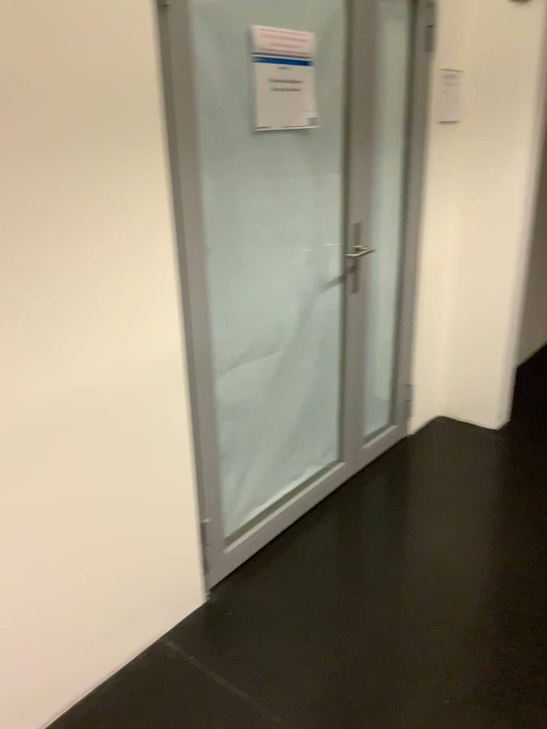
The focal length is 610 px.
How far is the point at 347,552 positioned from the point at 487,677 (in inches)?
26.0

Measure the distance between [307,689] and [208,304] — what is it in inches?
45.1

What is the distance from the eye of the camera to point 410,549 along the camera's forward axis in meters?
2.28

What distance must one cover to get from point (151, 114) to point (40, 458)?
88 centimetres

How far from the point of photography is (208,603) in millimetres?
2033

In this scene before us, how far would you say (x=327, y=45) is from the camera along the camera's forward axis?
77.8 inches

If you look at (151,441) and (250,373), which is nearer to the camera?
(151,441)

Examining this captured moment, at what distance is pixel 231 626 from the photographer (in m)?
1.93

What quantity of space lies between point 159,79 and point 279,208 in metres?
0.63

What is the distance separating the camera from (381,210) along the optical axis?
8.37 ft

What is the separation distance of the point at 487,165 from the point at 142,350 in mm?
1970

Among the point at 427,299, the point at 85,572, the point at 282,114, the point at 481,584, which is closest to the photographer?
the point at 85,572

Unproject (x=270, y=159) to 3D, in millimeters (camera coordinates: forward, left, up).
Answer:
(2020, 5, 654)

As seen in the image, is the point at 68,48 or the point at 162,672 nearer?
the point at 68,48

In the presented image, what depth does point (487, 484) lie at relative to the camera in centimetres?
268

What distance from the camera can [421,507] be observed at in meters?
2.53

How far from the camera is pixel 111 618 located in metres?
1.74

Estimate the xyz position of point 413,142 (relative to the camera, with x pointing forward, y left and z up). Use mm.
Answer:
(2621, -606, 922)

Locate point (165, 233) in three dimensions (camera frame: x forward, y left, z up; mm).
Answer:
(1671, 294, 338)

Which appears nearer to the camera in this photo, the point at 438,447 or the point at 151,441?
the point at 151,441

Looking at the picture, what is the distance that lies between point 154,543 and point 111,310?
2.46 feet

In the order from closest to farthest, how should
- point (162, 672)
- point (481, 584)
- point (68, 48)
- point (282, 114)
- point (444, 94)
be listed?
point (68, 48), point (162, 672), point (282, 114), point (481, 584), point (444, 94)

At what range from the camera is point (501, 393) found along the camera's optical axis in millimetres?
3186
